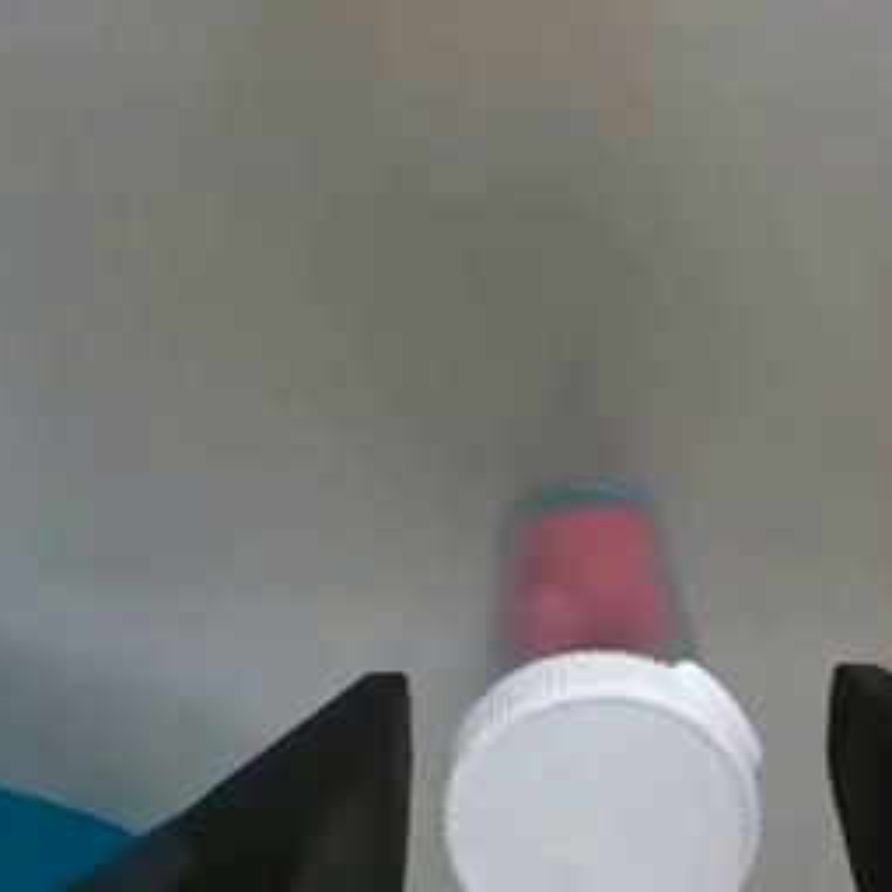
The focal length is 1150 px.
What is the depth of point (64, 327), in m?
0.15
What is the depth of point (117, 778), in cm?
16.9
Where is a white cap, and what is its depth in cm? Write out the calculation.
Location: (599, 823)
Endpoints: (446, 806), (757, 806)
Apparent size = 757 − 446 = 311 px
Physical size ≈ 2.7 cm
Depth = focal length × physical size ÷ apparent size = 1150 × 2.7 ÷ 311 = 10.0 cm
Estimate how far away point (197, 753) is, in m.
0.17
